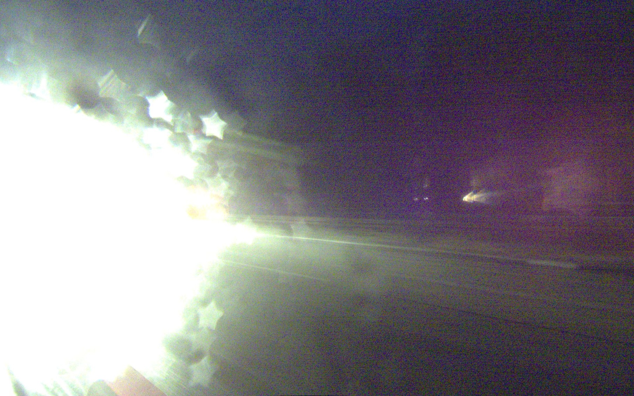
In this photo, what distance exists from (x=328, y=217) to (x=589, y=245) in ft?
24.6

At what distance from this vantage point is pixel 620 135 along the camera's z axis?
2749 cm

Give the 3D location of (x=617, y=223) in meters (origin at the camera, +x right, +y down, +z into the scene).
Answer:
(6.84, 0.57, 7.36)

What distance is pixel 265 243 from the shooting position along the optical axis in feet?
38.4

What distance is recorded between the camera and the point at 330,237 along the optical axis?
468 inches

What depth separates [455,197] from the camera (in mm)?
29353

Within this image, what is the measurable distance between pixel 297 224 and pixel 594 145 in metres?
26.1

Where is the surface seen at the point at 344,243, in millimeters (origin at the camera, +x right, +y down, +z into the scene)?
(1086, 1547, 11162)

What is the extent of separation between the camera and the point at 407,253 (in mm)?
9728

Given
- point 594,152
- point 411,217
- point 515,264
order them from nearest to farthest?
point 515,264, point 411,217, point 594,152

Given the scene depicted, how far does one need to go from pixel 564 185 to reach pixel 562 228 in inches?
950

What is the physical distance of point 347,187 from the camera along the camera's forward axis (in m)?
39.9

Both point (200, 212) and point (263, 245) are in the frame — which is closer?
point (263, 245)

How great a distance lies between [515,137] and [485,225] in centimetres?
2524

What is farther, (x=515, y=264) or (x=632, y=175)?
(x=632, y=175)

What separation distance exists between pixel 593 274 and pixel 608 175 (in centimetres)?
2364

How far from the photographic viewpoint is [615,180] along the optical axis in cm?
2370

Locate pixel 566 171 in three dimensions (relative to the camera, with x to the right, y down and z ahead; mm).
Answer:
(19816, -1933, 25686)

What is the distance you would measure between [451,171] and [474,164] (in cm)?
370

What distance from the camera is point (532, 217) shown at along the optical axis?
993 centimetres

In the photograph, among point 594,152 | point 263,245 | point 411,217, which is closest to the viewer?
point 263,245

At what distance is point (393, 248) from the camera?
9.93 metres

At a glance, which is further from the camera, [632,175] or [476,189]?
[476,189]
